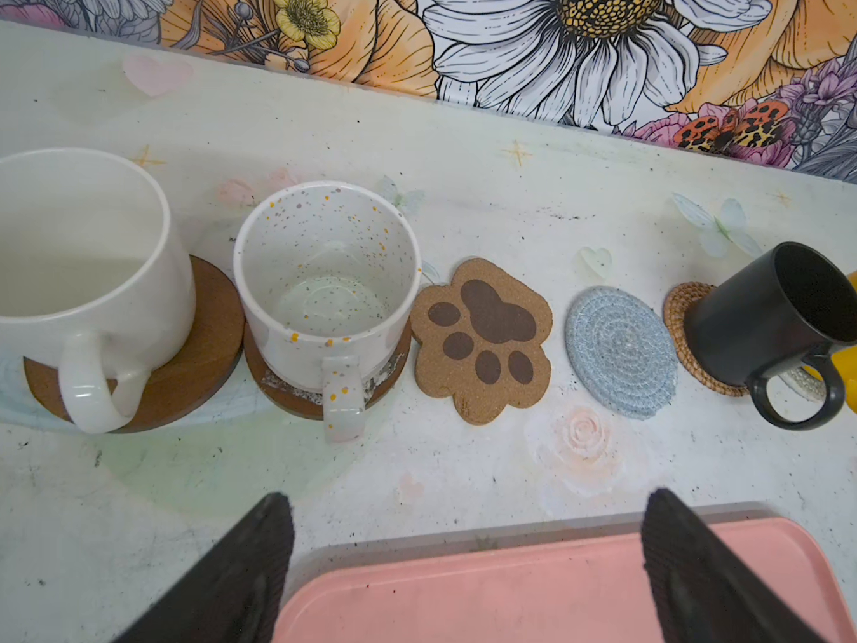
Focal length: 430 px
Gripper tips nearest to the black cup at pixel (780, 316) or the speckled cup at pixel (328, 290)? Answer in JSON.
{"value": "speckled cup"}
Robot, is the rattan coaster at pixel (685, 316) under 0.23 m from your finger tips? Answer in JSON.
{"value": false}
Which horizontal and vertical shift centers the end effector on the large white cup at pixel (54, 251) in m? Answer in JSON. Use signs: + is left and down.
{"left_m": 0.208, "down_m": 0.000}
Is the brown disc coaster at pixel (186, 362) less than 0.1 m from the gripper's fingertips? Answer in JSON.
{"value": false}
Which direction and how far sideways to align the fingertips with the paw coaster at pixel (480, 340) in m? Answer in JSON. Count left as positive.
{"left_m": -0.011}
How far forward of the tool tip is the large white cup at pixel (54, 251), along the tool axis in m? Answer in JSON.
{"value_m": 0.140}
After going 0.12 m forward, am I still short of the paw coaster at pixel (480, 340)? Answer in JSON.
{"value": true}
